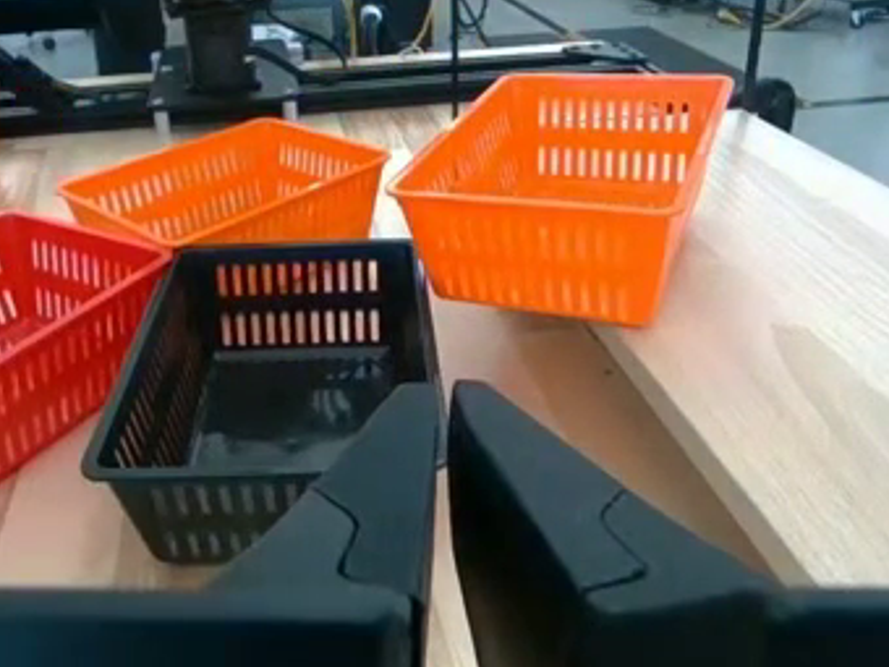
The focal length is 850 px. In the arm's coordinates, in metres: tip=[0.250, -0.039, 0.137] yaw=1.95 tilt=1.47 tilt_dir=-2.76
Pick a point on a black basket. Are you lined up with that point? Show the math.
Black basket: pixel (283, 338)
Where the gripper would land if lowered vertically: below the image
Offset right in the image: about -0.056 m
Offset up in the image: about 0.282 m
Image right, in the arm's axes = (cos(yaw), sin(yaw)) = (cos(1.95), sin(1.95)) = (-0.370, 0.929)
Image up, in the arm's axes = (-sin(yaw), cos(yaw)) = (-0.929, -0.370)
Move = offset right * image right + offset up * image up = -0.056 * (-0.370, 0.929) + 0.282 * (-0.929, -0.370) = (-0.241, -0.156) m
Goal = tip + move = (0.250, -0.039) + (-0.241, -0.156) = (0.009, -0.195) m
Length of the move = sqrt((-0.241)^2 + (-0.156)^2) = 0.287 m
Lined up (within 0.02 m)? 0.287 >= 0.02, so no
